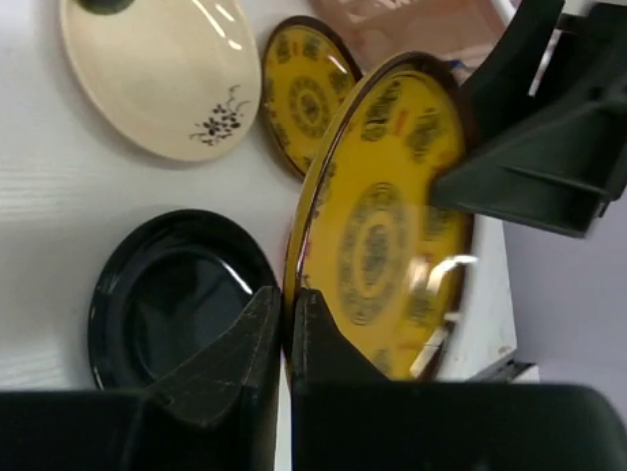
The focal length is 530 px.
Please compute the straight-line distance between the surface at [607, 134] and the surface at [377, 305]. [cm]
12.7

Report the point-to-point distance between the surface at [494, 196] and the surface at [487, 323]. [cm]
51.8

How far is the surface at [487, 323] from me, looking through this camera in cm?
71.2

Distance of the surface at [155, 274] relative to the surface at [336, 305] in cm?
17.0

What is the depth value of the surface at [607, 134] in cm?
23.1

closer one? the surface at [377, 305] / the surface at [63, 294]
surface at [377, 305]

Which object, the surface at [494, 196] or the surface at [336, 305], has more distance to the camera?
surface at [494, 196]

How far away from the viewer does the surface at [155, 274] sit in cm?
32.1

